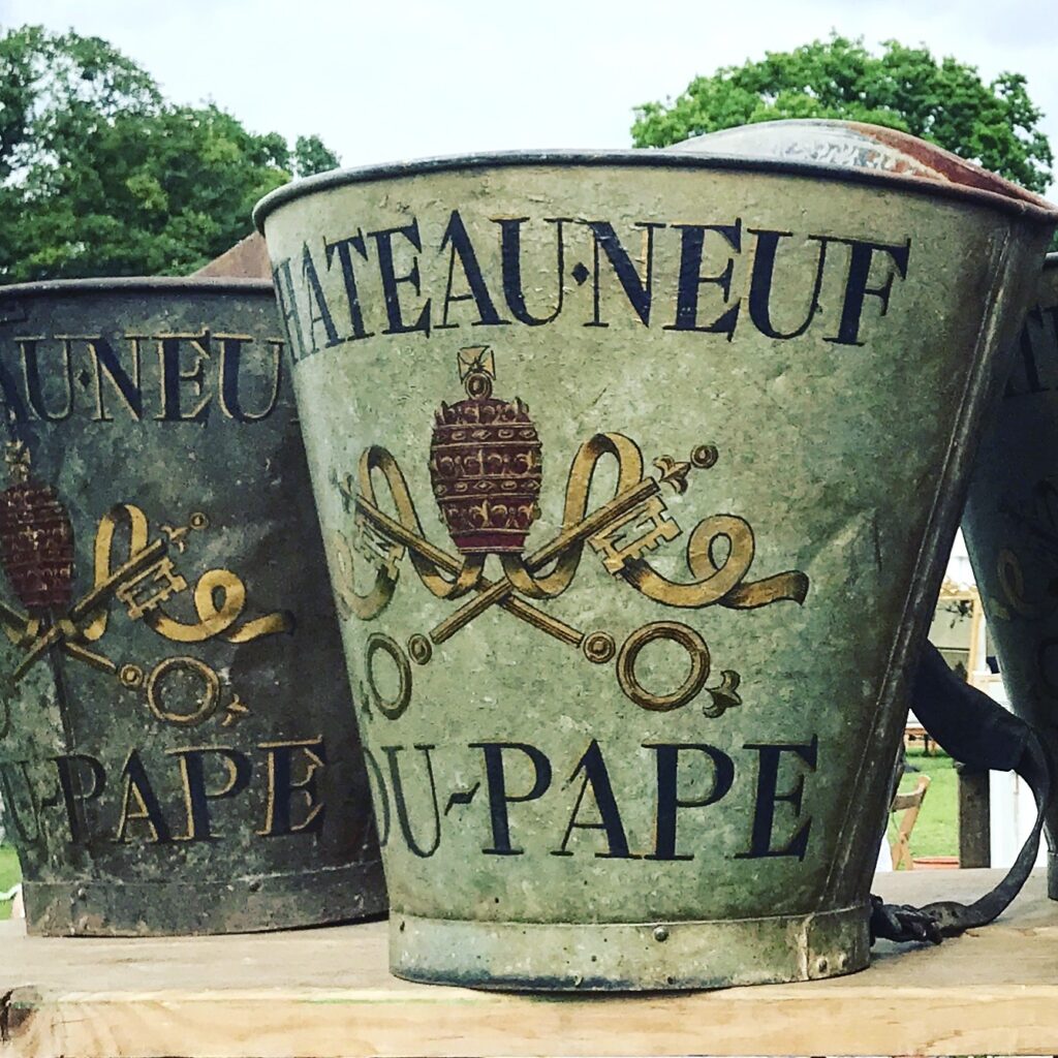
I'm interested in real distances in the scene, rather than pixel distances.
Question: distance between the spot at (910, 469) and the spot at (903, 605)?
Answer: around 0.3 feet

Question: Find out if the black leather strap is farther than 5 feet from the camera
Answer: yep

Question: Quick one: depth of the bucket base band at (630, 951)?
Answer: around 6.1 feet

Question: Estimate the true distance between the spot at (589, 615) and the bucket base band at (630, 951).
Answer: around 0.7 feet

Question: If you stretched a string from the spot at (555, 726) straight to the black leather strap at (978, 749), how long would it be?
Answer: around 1.4 feet

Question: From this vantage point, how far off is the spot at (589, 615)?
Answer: around 6.0 feet

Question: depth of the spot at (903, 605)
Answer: around 6.3 feet

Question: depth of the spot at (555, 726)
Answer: around 6.1 feet

